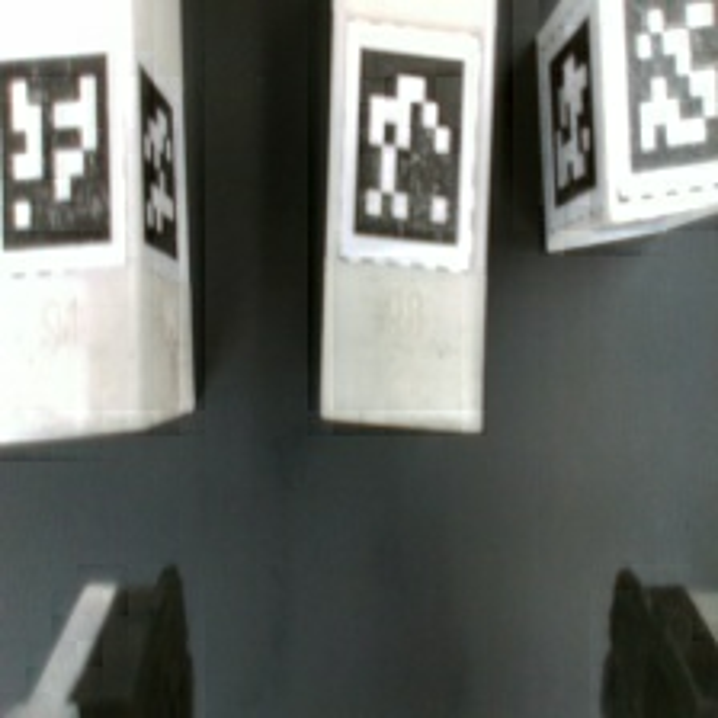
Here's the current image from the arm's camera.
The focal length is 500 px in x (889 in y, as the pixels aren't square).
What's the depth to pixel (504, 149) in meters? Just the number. 0.127
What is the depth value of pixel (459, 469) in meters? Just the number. 0.128
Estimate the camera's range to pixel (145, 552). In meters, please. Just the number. 0.125
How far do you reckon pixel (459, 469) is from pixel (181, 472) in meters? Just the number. 0.069
